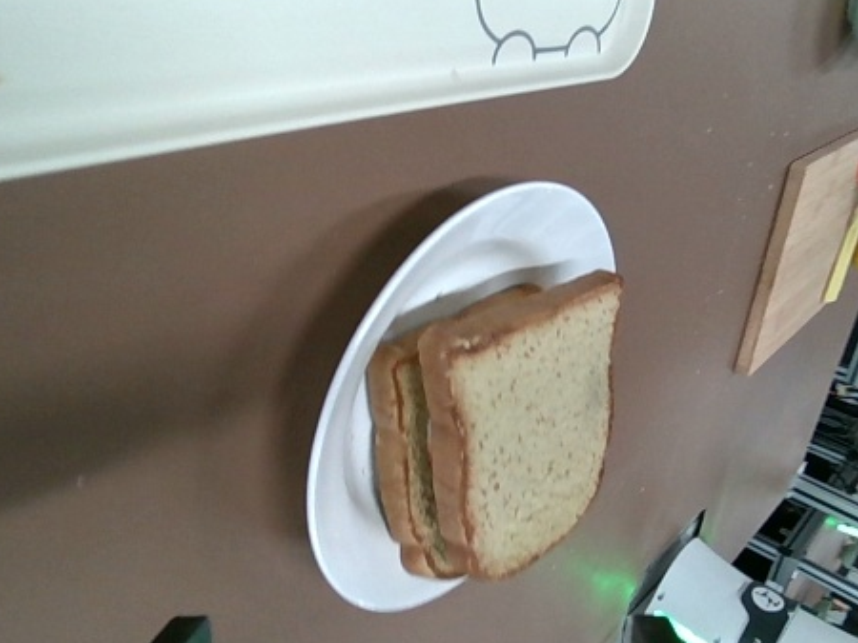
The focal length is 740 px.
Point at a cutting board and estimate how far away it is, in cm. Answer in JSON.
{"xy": [820, 193], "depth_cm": 77.0}
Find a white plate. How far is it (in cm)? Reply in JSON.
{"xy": [532, 231], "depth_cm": 36.0}
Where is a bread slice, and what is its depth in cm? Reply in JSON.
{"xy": [515, 374], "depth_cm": 32.8}
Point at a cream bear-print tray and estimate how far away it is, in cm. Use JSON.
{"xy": [40, 31], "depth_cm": 18.6}
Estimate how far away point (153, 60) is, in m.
0.211
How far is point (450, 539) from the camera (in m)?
0.353
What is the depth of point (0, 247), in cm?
19.9
